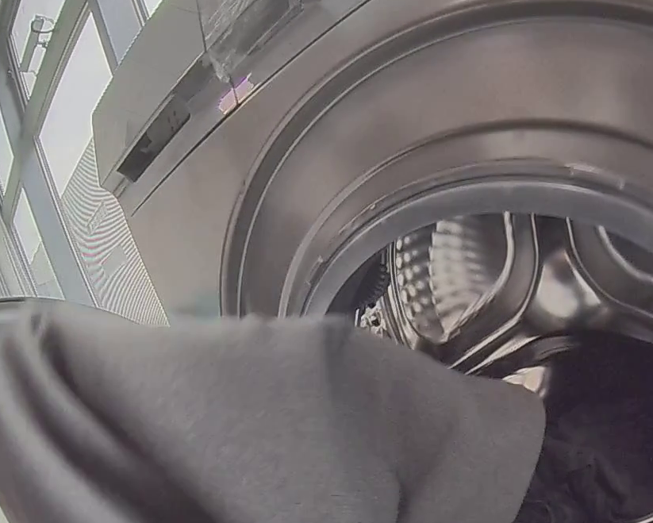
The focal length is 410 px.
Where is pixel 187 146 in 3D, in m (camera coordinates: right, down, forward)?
(-0.098, -0.083, 0.286)

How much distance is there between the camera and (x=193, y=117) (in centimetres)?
27.2

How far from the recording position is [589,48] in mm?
137

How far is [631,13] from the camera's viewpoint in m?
0.121

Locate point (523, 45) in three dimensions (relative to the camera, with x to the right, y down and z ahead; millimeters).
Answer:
(79, -90, 152)

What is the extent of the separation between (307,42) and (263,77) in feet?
0.118

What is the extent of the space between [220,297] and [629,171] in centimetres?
27.8

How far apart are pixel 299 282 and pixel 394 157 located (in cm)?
10.5

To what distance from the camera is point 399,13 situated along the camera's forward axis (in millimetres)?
174

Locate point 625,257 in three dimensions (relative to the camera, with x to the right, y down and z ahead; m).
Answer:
(0.309, -0.013, 0.372)

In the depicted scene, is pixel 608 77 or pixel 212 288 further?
pixel 212 288

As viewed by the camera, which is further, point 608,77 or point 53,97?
point 53,97

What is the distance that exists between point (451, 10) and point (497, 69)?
32mm

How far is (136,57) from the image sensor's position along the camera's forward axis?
0.306 m

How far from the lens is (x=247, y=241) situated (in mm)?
285

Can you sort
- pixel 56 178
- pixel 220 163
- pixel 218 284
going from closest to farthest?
1. pixel 220 163
2. pixel 218 284
3. pixel 56 178

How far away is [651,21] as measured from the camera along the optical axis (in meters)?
0.118

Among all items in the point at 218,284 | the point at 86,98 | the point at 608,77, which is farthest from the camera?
the point at 86,98

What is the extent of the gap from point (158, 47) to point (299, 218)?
17.1 centimetres

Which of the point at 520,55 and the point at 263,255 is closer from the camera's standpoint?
the point at 520,55

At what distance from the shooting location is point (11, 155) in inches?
96.66

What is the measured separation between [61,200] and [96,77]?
97.1 cm

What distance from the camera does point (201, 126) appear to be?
0.888ft
